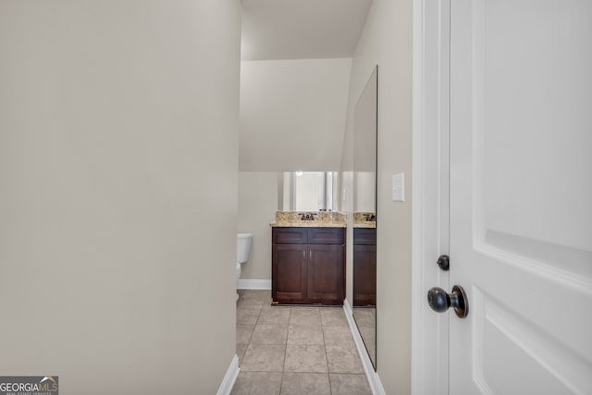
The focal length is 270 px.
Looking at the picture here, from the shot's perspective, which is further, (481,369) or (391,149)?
(391,149)

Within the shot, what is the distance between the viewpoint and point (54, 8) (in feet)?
1.77

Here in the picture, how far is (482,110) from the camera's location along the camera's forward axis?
2.18 ft

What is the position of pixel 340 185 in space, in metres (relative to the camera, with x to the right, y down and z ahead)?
(0.57, -0.15, 3.45)

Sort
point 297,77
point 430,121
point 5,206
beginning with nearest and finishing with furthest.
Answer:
point 5,206 < point 430,121 < point 297,77

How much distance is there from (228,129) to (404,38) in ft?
3.28

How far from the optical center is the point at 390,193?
1383 mm

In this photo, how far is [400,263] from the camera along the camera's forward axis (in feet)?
3.95

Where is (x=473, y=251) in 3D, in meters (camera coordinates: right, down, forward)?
(0.47, 0.14, 0.71)

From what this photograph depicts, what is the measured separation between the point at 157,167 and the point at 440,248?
979mm

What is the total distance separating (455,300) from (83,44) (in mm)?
1131

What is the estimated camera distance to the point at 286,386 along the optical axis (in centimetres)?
163

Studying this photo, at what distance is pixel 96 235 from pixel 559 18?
1.02 metres

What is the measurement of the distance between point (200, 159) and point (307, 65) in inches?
78.7

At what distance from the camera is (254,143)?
3255 mm

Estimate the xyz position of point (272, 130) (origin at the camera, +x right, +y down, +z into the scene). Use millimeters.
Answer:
(-281, -801, 3181)

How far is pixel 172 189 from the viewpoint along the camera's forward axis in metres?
0.97

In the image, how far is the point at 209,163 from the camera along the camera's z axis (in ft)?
4.26

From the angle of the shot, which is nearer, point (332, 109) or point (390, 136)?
point (390, 136)

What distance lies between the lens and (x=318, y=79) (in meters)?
2.80

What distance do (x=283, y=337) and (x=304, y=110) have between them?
2294mm

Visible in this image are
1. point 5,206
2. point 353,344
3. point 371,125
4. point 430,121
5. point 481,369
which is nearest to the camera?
point 5,206

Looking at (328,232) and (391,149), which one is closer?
(391,149)
